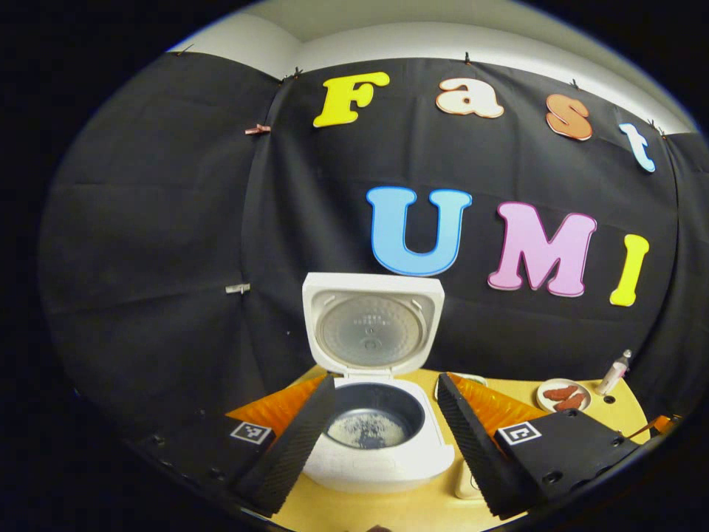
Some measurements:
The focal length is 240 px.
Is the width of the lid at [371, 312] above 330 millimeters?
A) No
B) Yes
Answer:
A)
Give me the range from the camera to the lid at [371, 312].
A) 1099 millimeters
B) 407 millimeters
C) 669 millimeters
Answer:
B)
